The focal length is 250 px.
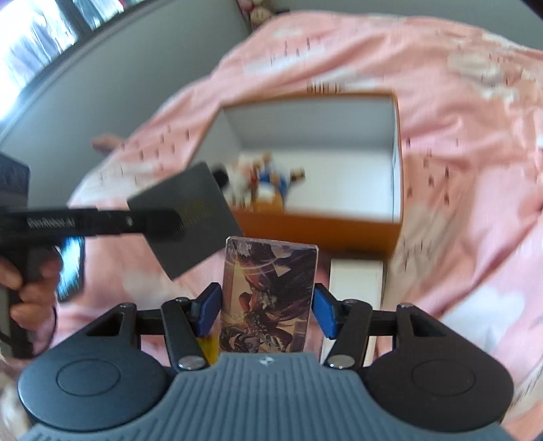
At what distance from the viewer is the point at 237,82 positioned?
1.796ft

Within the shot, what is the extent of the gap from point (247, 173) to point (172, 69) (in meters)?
1.465

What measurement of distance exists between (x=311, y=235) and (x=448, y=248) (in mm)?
175

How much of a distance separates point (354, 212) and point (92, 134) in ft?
4.677

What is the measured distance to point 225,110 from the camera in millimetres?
431

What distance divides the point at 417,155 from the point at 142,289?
489mm

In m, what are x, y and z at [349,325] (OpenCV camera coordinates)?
(0.028, 0.032, 0.078)

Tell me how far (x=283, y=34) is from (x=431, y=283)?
2.990 ft

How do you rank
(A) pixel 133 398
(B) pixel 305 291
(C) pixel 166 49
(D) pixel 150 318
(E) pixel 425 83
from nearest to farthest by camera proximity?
(A) pixel 133 398 → (D) pixel 150 318 → (B) pixel 305 291 → (E) pixel 425 83 → (C) pixel 166 49

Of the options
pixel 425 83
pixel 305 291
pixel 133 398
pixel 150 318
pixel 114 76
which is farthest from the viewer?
pixel 114 76

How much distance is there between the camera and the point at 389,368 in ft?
0.171

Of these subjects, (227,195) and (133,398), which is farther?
(227,195)

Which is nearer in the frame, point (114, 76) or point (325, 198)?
point (325, 198)

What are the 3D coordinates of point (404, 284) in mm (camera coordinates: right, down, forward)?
(180, 71, 296)

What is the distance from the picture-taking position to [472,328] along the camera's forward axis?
15.9cm

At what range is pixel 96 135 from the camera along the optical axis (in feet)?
3.714

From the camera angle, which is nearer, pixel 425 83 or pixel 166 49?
pixel 425 83

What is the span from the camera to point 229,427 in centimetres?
3.7

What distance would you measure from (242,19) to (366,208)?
6.928ft

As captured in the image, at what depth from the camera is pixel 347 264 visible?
27.8 cm

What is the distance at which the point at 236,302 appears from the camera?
0.131 m

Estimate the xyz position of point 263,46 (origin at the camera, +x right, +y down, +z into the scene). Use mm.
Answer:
(-10, -637, 719)

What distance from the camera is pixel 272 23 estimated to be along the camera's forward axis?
78.2cm
